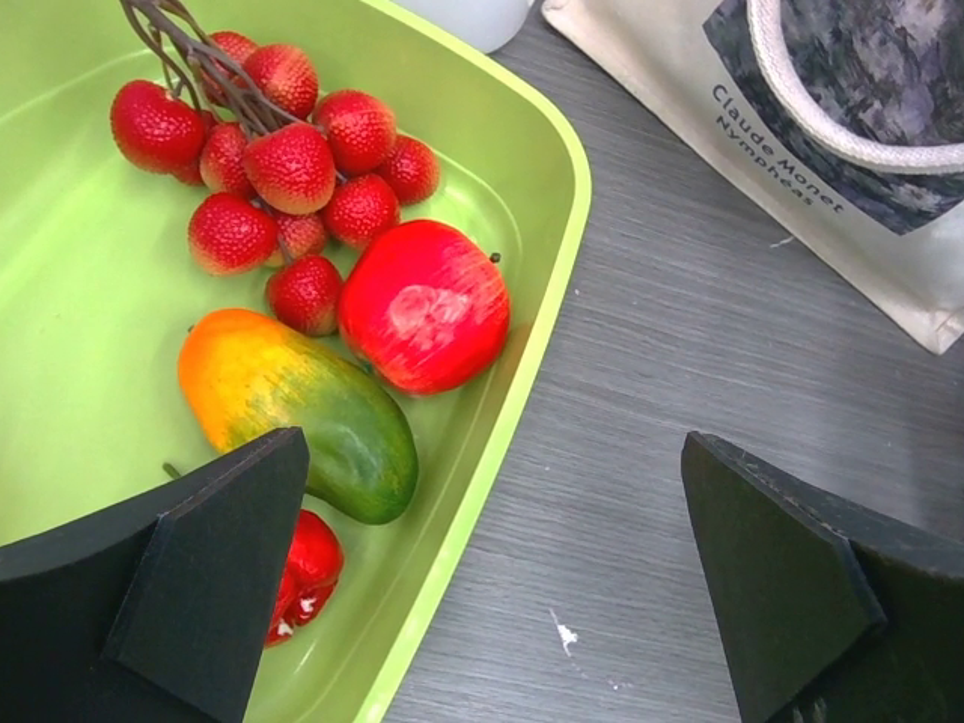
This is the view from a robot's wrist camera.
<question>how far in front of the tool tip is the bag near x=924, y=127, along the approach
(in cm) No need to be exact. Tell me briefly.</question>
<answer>Something like 18 centimeters.</answer>
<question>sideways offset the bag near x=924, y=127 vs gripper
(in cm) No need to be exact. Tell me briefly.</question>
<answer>Roughly 19 centimeters to the right for the bag near x=924, y=127.</answer>
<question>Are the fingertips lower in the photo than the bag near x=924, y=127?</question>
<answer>Yes.</answer>
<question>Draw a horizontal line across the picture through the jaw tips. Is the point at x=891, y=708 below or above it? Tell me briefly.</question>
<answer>In the picture, the point at x=891, y=708 is below the jaw tips.</answer>
